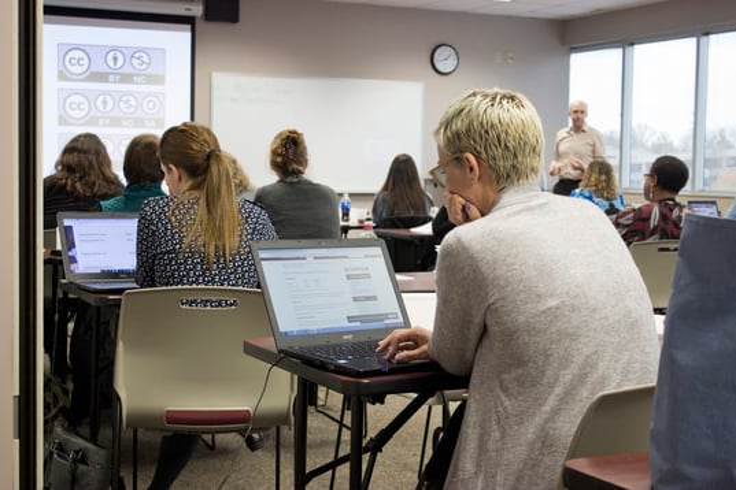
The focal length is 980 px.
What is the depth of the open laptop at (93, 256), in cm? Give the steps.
Opposite edges: (60, 250), (136, 250)
Physical size ≈ 27.9 cm
Apparent size = 136 - 60 = 76 px
Depth = focal length · physical size / apparent size = 980 · 27.9 / 76 = 359.8 cm
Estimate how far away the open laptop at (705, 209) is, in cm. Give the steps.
Opposite edges: (687, 208), (719, 208)
Physical size ≈ 22.3 cm
Apparent size = 719 - 687 = 32 px
Depth = focal length · physical size / apparent size = 980 · 22.3 / 32 = 682.9 cm
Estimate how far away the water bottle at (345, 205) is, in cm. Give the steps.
Opposite edges: (345, 193), (345, 222)
Physical size ≈ 22.2 cm
Apparent size = 222 - 193 = 29 px
Depth = focal length · physical size / apparent size = 980 · 22.2 / 29 = 750.2 cm
